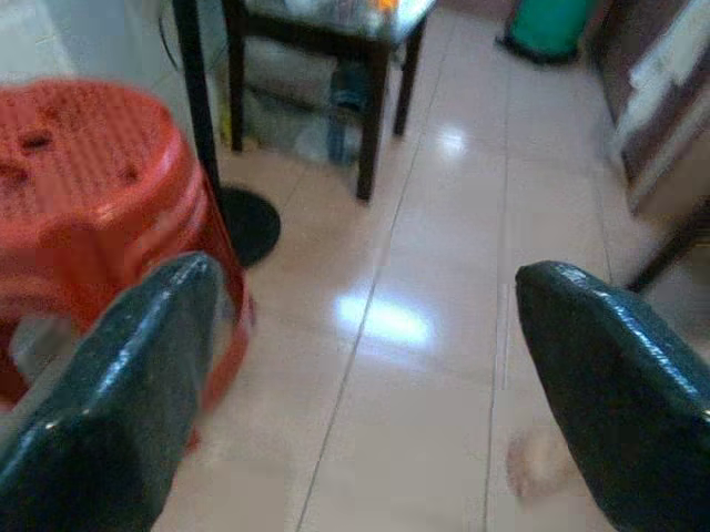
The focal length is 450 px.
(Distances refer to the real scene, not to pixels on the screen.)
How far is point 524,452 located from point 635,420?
2.649ft

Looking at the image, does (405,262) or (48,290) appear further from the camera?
(405,262)

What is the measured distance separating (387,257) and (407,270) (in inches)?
2.20

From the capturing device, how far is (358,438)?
30.12 inches

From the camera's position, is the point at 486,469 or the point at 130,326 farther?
the point at 486,469

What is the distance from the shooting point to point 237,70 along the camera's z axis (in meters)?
1.026

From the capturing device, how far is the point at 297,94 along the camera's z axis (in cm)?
107.5

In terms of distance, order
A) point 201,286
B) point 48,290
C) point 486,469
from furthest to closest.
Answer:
1. point 486,469
2. point 48,290
3. point 201,286

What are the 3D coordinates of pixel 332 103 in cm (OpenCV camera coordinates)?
(-6.3, -41.1, 117.2)

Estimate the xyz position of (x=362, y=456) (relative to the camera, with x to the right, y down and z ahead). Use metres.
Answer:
(0.009, 0.324, 0.747)

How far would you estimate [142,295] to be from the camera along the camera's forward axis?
7.6 centimetres

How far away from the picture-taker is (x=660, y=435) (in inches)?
2.41

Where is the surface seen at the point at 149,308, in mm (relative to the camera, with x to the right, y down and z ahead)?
(-33, 8, 72)

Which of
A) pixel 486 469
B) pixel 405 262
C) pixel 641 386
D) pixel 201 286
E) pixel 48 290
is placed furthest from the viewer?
pixel 405 262

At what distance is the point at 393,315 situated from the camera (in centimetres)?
92.6

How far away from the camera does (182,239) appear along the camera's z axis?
519 mm

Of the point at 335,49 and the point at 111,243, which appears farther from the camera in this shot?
the point at 335,49

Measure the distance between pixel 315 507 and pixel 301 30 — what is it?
2.831ft

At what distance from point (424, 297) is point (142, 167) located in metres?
0.642

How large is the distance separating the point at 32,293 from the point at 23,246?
0.176ft

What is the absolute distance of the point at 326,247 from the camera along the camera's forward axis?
3.369 ft

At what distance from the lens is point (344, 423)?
0.780m

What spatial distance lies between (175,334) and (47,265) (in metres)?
0.436
